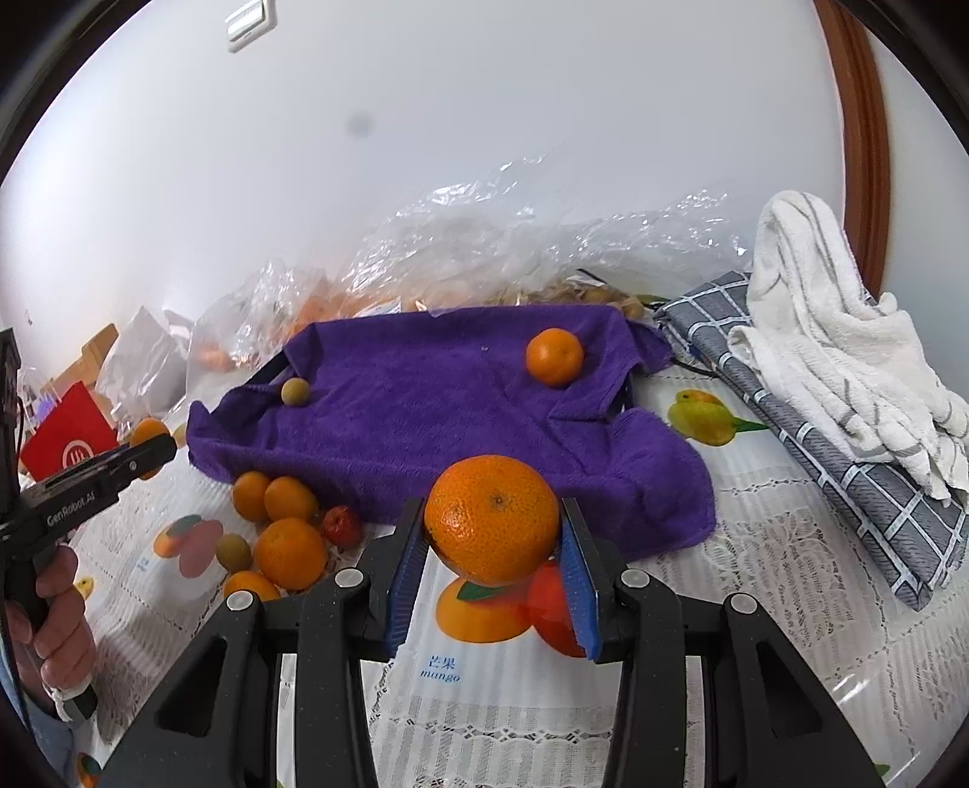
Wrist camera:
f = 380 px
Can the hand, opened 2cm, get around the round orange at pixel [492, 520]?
no
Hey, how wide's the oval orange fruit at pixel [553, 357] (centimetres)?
4.2cm
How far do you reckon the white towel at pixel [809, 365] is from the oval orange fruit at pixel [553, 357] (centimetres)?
18.3cm
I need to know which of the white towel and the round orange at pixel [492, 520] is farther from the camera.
the white towel
